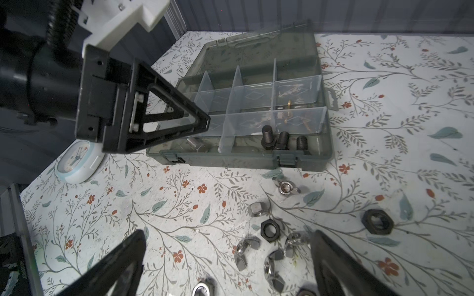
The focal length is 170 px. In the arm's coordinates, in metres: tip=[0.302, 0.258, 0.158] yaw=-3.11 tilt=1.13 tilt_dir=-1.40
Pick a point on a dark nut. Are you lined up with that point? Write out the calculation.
Dark nut: pixel (378, 220)
Where the gripper would land, going straight down: (263, 261)
Gap right in the picture: about 0.138 m
Gap up in the picture: about 0.035 m
Picture right, in the arm's axes = (cos(yaw), sin(yaw)) = (cos(-3.11), sin(-3.11)) = (-1.000, -0.032)
Picture up, in the arm's axes = (-sin(yaw), cos(yaw)) = (0.032, -1.000)
Move = gap right * picture right + gap up * picture up = 0.138 * (-1.000, -0.032) + 0.035 * (0.032, -1.000) = (-0.137, -0.039) m
Goal = tip + move = (0.302, 0.258) + (-0.137, -0.039) = (0.165, 0.219) m
Length of the move = sqrt((-0.137)^2 + (-0.039)^2) = 0.142 m
Lined up (within 0.02 m)? 0.142 >= 0.02, so no
